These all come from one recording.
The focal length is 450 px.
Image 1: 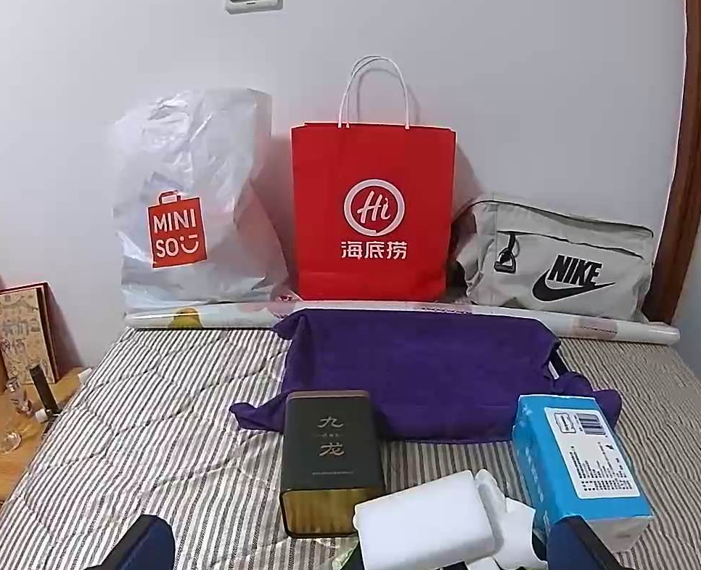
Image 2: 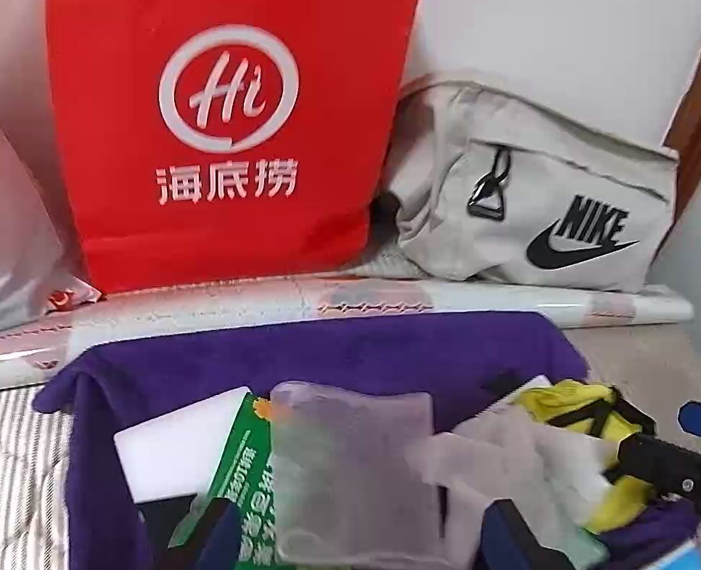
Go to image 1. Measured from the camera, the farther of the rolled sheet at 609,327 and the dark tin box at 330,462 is the rolled sheet.
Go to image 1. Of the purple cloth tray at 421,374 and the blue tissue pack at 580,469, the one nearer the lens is the blue tissue pack.
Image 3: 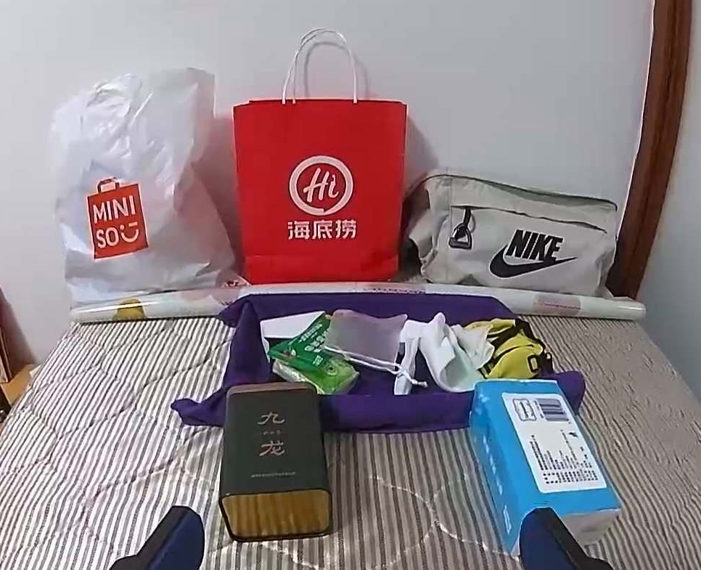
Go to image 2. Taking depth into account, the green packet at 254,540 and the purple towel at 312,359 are 13 centimetres apart.
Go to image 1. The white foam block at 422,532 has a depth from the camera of 23 centimetres.
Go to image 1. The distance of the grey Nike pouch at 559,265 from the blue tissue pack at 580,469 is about 39 centimetres.
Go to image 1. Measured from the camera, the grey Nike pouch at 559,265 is 63 centimetres away.
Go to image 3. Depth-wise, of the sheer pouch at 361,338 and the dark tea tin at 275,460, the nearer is the dark tea tin.
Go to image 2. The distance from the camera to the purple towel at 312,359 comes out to 28 centimetres.
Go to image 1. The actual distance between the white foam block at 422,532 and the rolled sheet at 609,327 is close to 54 centimetres.
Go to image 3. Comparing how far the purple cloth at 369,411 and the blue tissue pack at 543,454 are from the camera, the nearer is the blue tissue pack.
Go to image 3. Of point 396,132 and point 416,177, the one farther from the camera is point 416,177.
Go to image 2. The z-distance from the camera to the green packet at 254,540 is 16 centimetres.
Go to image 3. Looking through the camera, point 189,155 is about 54 centimetres away.
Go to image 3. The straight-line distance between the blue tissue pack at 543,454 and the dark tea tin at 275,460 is 21 centimetres.
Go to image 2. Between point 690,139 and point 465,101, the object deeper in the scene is point 690,139.
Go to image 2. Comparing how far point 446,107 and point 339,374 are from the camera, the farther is point 446,107.
